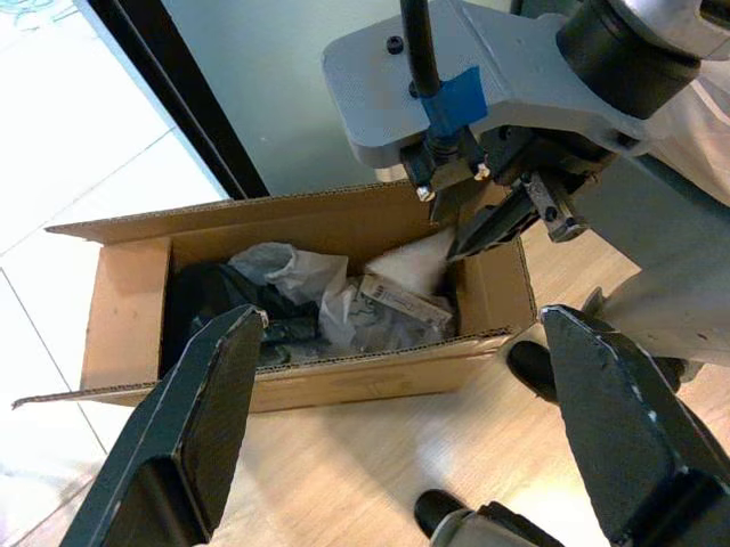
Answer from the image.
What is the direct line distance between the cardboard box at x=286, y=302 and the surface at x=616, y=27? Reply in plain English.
In the real scene, the cardboard box at x=286, y=302 and the surface at x=616, y=27 are separated by 0.497 meters, point to point.

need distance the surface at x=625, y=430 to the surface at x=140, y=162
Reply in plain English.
A string stretched from the surface at x=625, y=430 to the surface at x=140, y=162 would measure 1.025 meters.

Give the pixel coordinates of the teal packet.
This image doesn't seem to have a teal packet in it.

